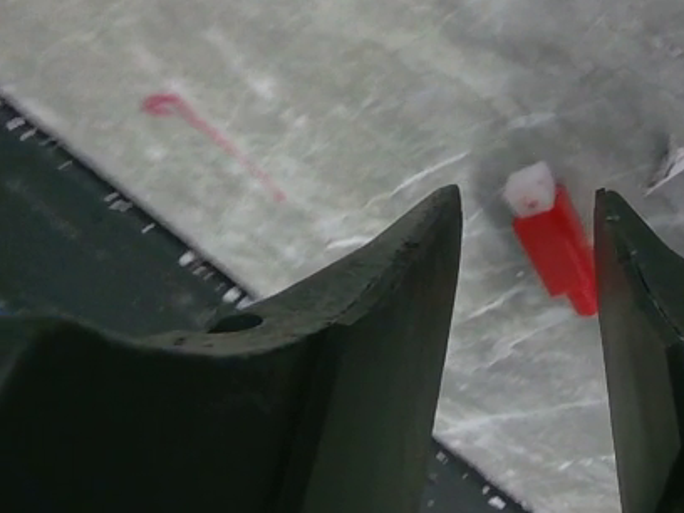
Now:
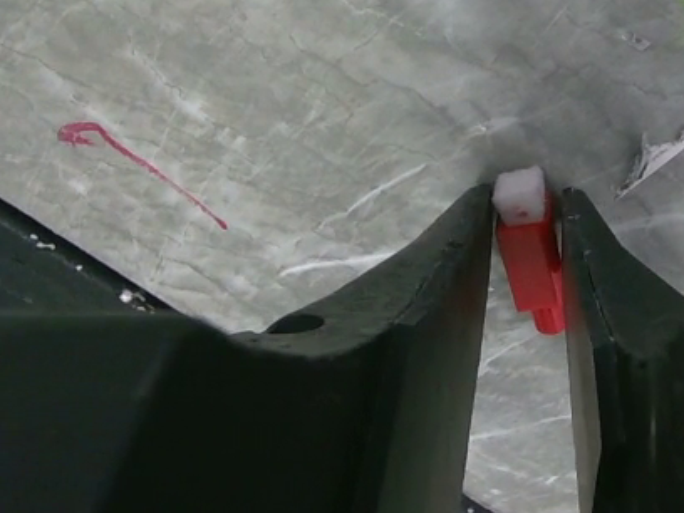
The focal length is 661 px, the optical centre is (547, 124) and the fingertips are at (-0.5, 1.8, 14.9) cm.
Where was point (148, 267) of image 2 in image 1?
[209, 232]
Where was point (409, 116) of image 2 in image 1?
[457, 106]
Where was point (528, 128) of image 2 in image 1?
[564, 123]
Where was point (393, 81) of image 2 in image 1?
[444, 73]
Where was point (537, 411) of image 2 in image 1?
[555, 396]
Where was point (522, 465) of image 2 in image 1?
[538, 448]
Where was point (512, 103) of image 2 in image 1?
[551, 99]
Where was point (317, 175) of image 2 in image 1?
[368, 156]
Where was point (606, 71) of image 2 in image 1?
[640, 74]
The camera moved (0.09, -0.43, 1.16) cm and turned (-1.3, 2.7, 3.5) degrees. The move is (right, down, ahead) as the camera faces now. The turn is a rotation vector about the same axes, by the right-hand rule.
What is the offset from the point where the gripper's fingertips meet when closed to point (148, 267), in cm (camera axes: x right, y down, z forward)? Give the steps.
Same point in image 1: (209, 232)
Lens distortion: small, but the shift is too small to rely on once the turn is undone
Depth by eye ≈ 16.1 cm
Right of the camera = (x - centre x) × depth / focal length = (148 - 547) × 16.1 / 661 = -9.7 cm
Down from the camera = (y - centre y) × depth / focal length = (267 - 124) × 16.1 / 661 = 3.5 cm
Offset = (right, down, depth) - fingertips = (-9.7, 3.5, 16.1) - (-0.5, 1.8, 14.9) = (-9.2, 1.7, 1.2) cm
Between the fingers? no
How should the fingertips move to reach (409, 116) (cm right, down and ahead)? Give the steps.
Same point in image 1: (457, 106)
Lens distortion: small
With the camera's turn undone = (457, 106) rotated by (1.3, -2.7, -3.5) degrees = (424, 97)
Parallax in y = 97 - 116 = -19 px
Pixels from centre = 97 - 124 = -27 px
Depth = (focal length × move down - pixels from centre × move ahead) / parallax = (661 × (-0.43) - (-27) × 1.16) / (-19) = (-284.23 - (-31.32)) / (-19) = -252.91 / (-19) = 13.3 cm
Right of the camera = (x - centre x) × depth / focal length = (409 - 547) × 13.3 / 661 = -2.8 cm
Down from the camera = (y - centre y) × depth / focal length = (116 - 124) × 13.3 / 661 = -0.2 cm
Offset = (right, down, depth) - fingertips = (-2.8, -0.2, 13.3) - (-0.5, 1.8, 14.9) = (-2.3, -2.0, -1.6) cm
Between the fingers? no
